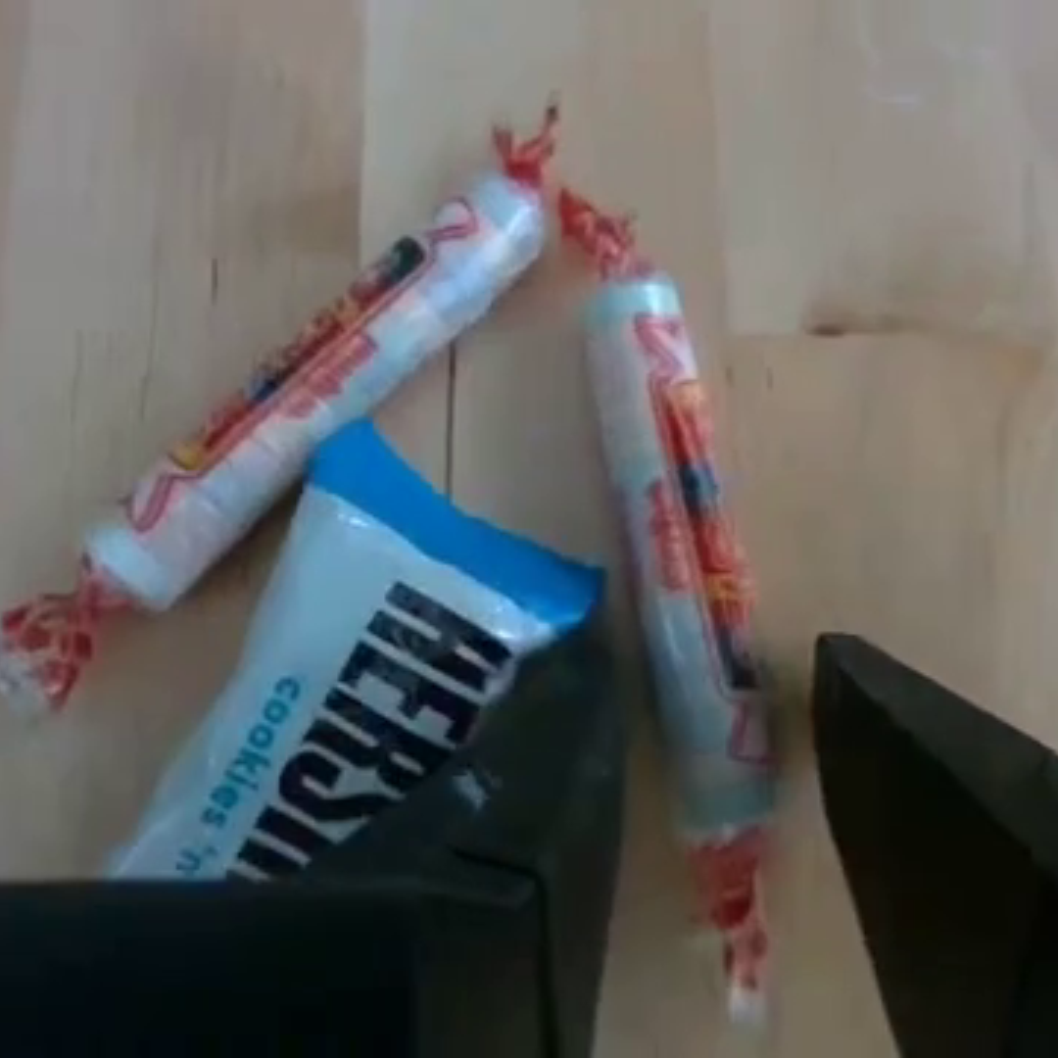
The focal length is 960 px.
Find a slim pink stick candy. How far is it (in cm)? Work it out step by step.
Position in the image: (442, 274)
Opposite edges: (7, 695), (546, 166)
Size in the image = sqrt((546 - 7)**2 + (695 - 166)**2) = 755 px
Actual size ~ 8.6 cm
Depth = focal length * actual size / size in the image = 960 * 8.6 / 755 = 10.9 cm
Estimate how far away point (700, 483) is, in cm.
10.5
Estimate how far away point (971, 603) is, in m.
0.115
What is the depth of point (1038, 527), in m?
0.117
